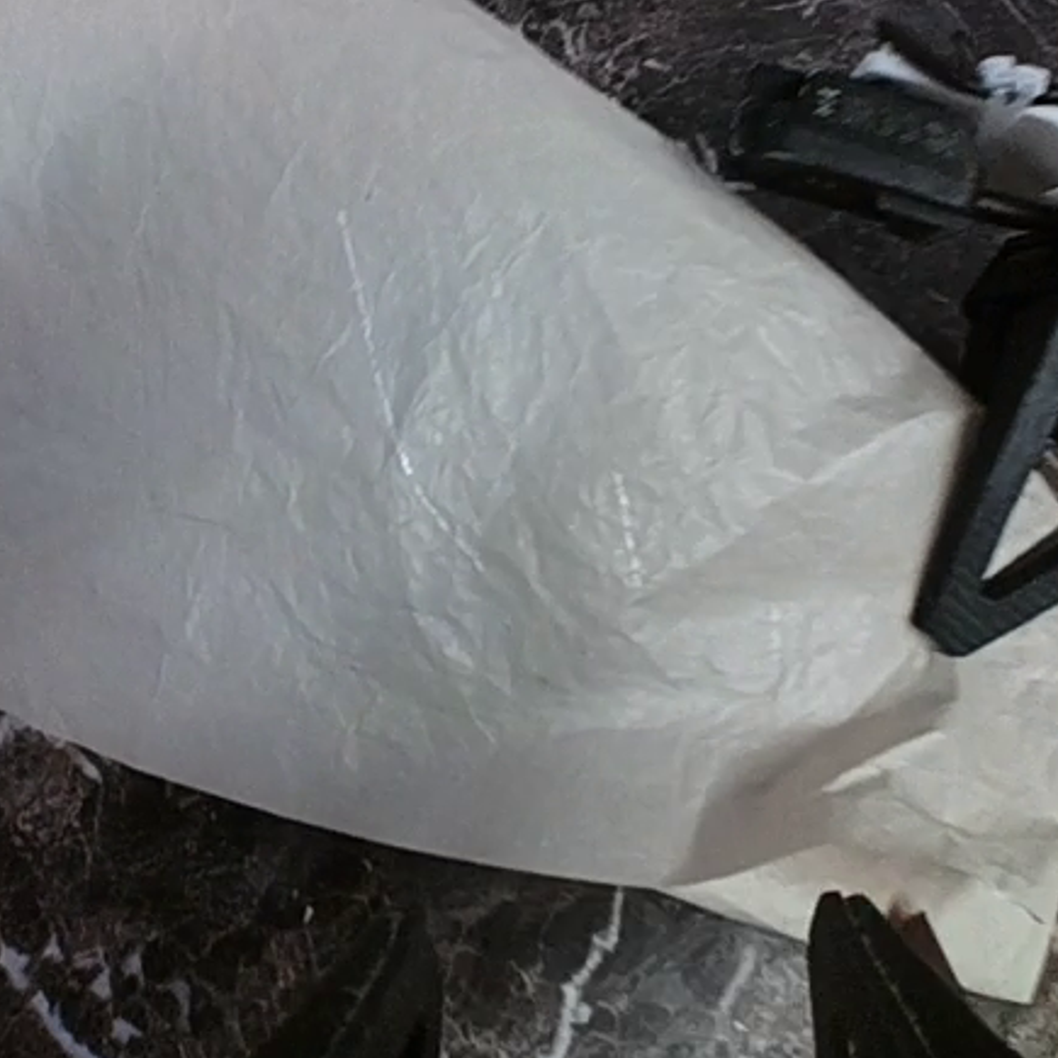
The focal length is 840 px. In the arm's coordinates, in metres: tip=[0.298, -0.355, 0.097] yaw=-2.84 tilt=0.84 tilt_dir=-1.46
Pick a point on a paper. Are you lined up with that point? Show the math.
Paper: at (361, 446)
Going straight down, the gripper lands at: (547, 899)
Gap right in the picture ≈ -0.041 m
Gap up in the picture ≈ 0.084 m
Picture right, in the arm's axes = (cos(yaw), sin(yaw)) = (cos(-2.84), sin(-2.84)) = (-0.955, -0.297)
Picture up, in the arm's axes = (-sin(yaw), cos(yaw)) = (0.297, -0.955)
Move = gap right × picture right + gap up × picture up = -0.041 × (-0.955, -0.297) + 0.084 × (0.297, -0.955) = (0.064, -0.068) m
New position = tip + move = (0.298, -0.355) + (0.064, -0.068) = (0.362, -0.423) m
Distance to move = √(0.064² + (-0.068)²) = 0.093 m
Lined up (within 0.02 m)? 0.093 ≥ 0.02, so no
